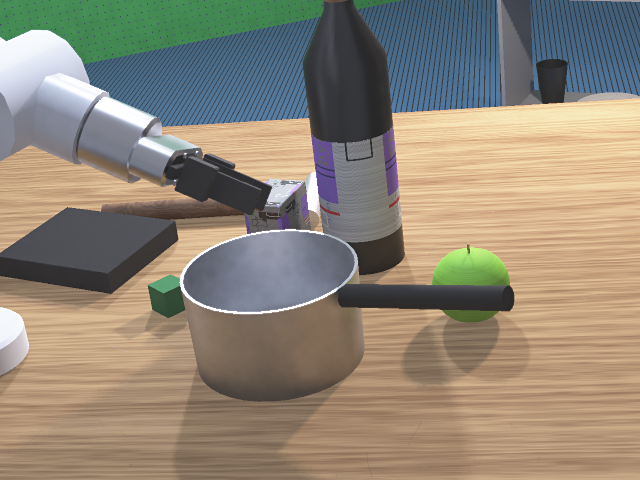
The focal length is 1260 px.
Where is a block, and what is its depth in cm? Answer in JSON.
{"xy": [166, 296], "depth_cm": 131.5}
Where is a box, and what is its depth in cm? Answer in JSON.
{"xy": [88, 249], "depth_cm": 143.8}
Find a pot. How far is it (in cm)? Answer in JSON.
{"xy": [302, 332], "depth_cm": 113.1}
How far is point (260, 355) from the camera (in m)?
1.14
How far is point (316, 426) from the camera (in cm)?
111.5
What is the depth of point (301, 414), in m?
1.13
